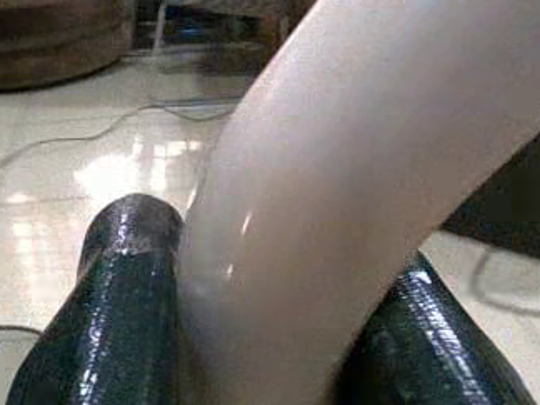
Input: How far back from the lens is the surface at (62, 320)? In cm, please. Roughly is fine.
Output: 7 cm
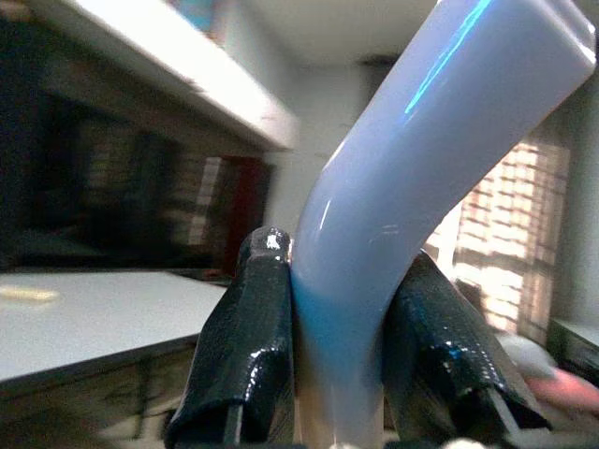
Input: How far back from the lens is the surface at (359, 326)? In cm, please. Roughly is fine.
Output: 7 cm
